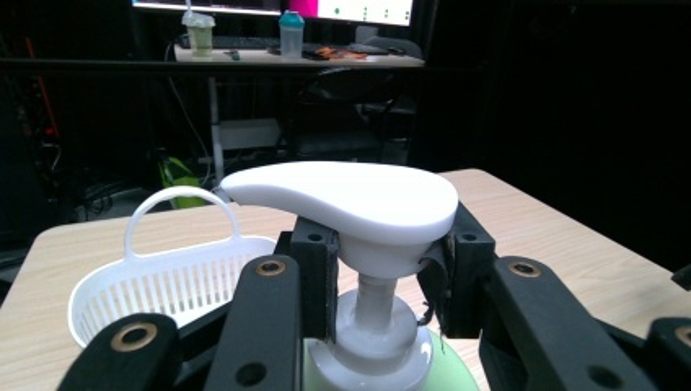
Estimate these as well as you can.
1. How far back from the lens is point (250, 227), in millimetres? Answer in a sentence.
It's about 527 millimeters away.
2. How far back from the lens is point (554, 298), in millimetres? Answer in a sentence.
It's about 63 millimeters away.
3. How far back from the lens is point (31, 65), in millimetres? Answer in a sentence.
It's about 854 millimeters away.
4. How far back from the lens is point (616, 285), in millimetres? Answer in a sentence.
It's about 468 millimeters away.
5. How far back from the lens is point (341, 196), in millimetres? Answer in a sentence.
It's about 88 millimeters away.
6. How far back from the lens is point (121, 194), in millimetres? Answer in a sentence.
It's about 1758 millimeters away.
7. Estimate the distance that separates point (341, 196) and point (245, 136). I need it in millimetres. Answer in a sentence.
It comes to 1703 millimeters.
